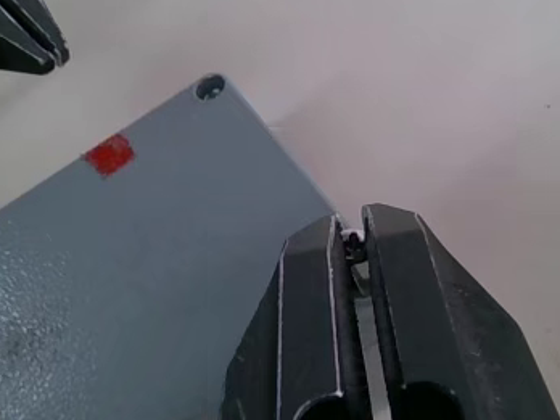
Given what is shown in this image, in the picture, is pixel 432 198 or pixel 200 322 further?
pixel 432 198

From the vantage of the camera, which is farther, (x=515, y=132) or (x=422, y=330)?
(x=515, y=132)

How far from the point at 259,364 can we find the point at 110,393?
4.1 cm

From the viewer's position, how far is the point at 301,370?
68 millimetres

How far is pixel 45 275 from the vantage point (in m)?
0.122

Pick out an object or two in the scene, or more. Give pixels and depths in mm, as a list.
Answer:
- tiny screw [348, 242]: 110 mm

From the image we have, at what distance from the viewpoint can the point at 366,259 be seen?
10.3 cm

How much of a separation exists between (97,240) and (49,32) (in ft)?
0.242

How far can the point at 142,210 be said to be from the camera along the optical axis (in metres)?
0.124

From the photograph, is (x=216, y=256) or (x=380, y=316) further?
(x=216, y=256)

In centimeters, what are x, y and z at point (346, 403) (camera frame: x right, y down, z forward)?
(0.7, 2.0, 6.4)

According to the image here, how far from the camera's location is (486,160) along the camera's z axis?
0.168m

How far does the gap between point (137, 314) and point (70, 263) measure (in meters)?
0.020

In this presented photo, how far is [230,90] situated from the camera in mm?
140

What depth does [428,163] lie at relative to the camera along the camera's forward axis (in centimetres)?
17.2

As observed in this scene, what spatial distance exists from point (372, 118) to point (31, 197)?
9.6 centimetres

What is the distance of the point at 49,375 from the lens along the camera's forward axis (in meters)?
0.111

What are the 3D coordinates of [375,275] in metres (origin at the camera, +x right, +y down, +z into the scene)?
(0.013, 0.009, 0.086)
